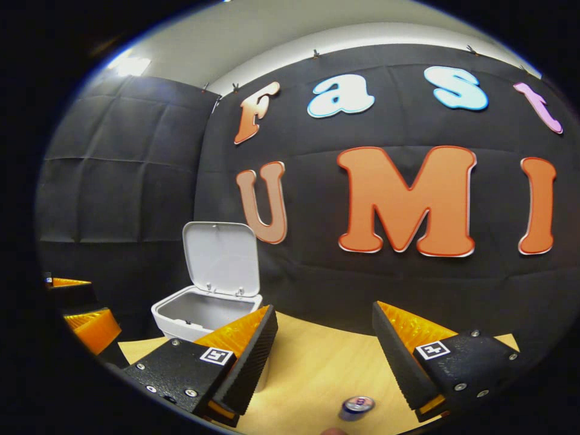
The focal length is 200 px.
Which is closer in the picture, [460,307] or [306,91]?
[460,307]

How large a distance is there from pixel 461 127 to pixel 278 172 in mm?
589

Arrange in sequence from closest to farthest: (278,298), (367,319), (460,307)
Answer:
(460,307) < (367,319) < (278,298)

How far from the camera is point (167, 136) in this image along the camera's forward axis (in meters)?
0.84

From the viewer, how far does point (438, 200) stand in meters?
0.35

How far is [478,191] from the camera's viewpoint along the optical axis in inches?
11.23

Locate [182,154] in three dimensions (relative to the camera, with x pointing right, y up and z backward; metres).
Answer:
(-0.632, 0.407, -0.933)

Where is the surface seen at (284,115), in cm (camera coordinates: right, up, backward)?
(-3.6, 44.2, -64.8)

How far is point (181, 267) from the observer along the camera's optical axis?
3.186ft

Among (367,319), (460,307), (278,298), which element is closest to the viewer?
(460,307)

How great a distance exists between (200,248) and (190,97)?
45.59 inches

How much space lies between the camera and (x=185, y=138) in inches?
36.63

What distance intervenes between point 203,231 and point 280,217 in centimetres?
28.1

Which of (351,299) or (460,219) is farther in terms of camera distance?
(351,299)

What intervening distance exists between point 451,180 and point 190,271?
0.71 meters

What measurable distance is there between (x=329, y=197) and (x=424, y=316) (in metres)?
0.50

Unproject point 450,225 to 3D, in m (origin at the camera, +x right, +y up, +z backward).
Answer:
(0.371, -0.019, -0.336)

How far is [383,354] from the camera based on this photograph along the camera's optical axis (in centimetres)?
39.4

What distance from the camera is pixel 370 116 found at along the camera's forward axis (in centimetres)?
45.0

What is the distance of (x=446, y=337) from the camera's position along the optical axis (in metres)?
0.06

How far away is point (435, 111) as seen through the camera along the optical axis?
12.99 inches

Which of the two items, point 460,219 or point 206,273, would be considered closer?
point 460,219

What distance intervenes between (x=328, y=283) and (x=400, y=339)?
51.3 centimetres
